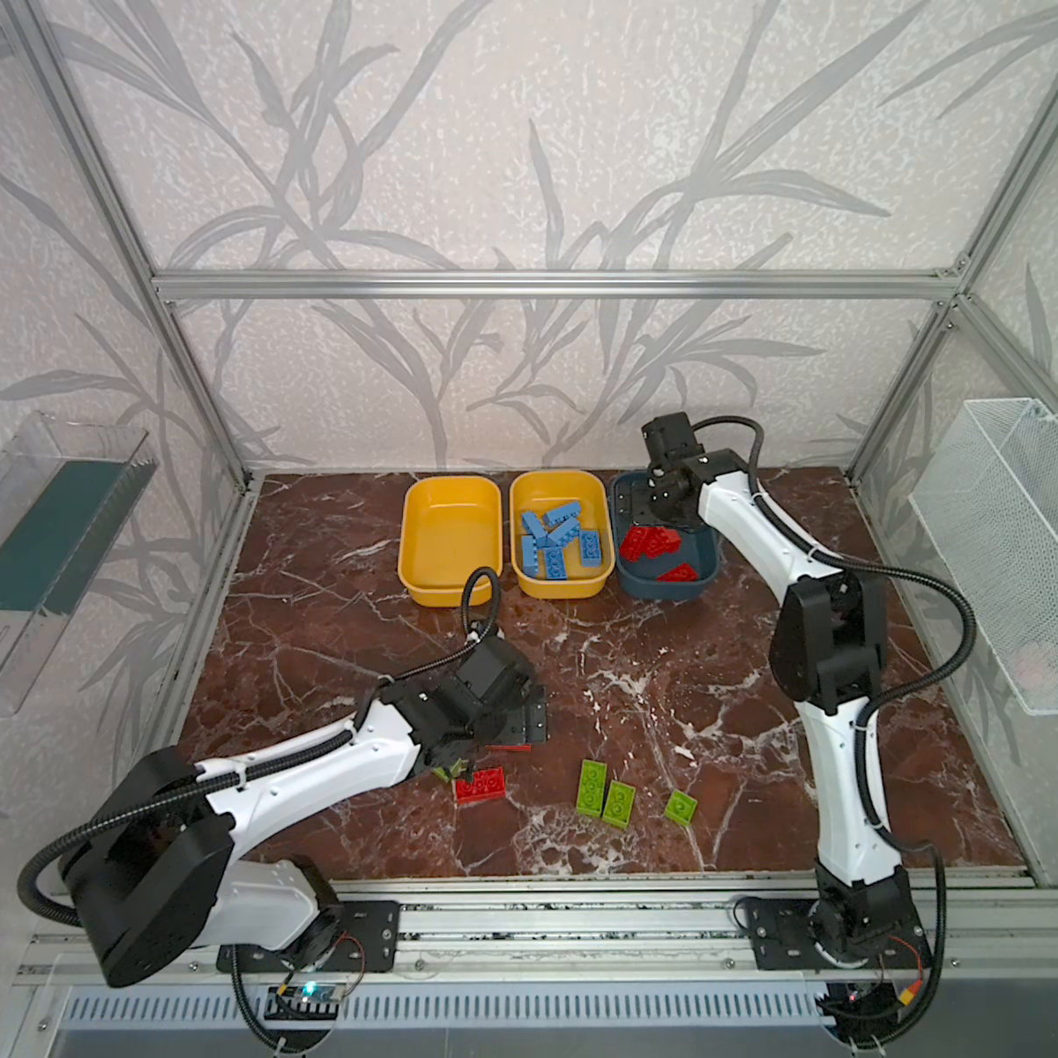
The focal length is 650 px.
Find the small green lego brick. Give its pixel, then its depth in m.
(681, 808), 0.828 m
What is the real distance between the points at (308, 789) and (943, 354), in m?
1.098
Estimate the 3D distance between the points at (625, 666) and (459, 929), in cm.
41.0
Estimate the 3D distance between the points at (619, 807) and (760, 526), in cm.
40.7
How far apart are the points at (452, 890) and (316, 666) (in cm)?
37.4
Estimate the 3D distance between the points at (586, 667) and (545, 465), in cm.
44.3
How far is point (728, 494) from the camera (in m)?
0.718
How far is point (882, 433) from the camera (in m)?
1.165
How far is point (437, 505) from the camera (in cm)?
116.4
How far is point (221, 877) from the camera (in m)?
0.428
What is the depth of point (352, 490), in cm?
121.1
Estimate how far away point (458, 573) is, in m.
1.075
